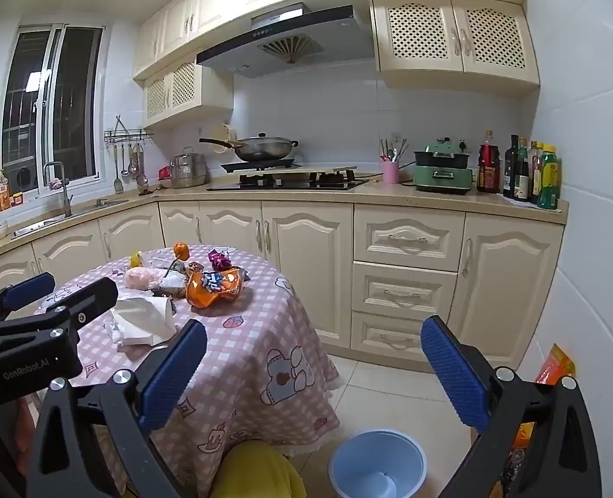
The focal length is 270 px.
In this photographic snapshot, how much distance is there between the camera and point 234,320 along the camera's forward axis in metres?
0.36

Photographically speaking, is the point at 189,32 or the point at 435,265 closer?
the point at 435,265

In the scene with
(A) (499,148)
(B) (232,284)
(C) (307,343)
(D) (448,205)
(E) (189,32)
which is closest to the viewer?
(B) (232,284)

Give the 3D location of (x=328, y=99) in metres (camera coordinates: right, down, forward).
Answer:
(0.123, -0.873, 1.381)

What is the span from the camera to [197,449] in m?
0.24

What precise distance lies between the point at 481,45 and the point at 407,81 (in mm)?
446

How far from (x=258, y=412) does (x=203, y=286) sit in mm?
210

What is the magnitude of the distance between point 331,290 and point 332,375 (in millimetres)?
535

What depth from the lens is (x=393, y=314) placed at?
1018 mm

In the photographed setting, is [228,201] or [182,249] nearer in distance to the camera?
[182,249]

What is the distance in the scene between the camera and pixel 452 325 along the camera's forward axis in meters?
0.92

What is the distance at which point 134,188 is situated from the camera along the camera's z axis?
178.5 centimetres

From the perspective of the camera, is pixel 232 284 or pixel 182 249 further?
pixel 182 249

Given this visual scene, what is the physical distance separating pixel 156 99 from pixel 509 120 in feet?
7.72

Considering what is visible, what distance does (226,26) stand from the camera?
3.529ft

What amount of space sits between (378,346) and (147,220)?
1.45 m

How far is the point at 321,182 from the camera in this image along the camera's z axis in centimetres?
128.1

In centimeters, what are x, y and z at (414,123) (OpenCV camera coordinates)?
(57.0, -66.2, 122.0)

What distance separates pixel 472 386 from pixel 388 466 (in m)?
0.84

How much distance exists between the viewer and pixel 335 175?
1.26 m

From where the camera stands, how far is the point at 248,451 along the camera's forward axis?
0.34 meters

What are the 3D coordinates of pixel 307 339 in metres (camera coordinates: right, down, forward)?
(0.001, 0.165, 0.466)

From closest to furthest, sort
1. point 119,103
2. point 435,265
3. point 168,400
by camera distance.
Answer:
point 168,400, point 435,265, point 119,103
